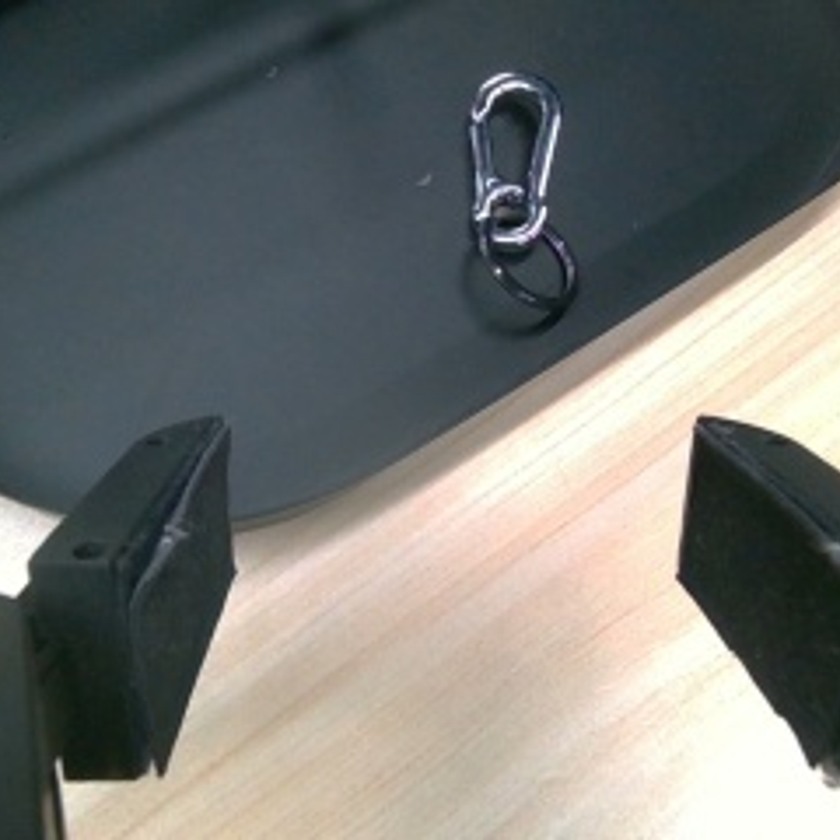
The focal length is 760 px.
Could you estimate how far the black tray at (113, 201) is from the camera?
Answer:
17.8 cm
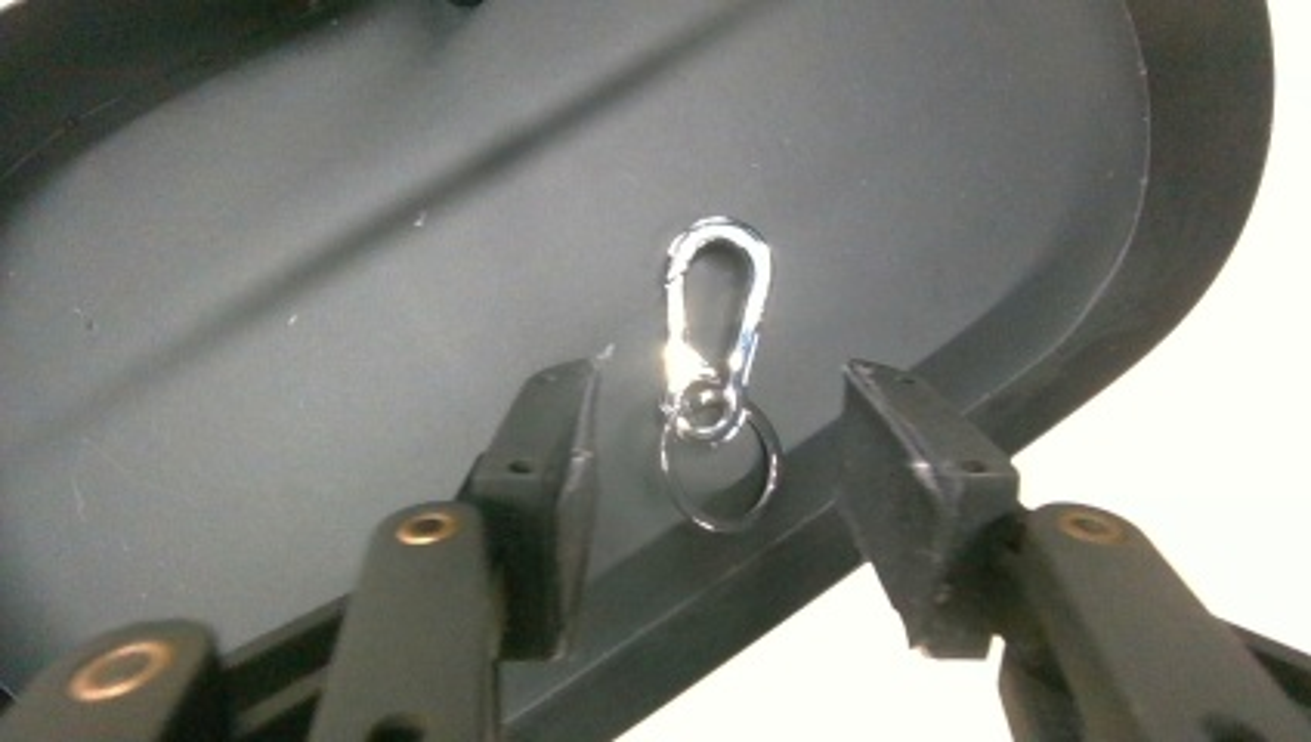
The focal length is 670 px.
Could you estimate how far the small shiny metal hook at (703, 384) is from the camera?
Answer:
14.7 cm
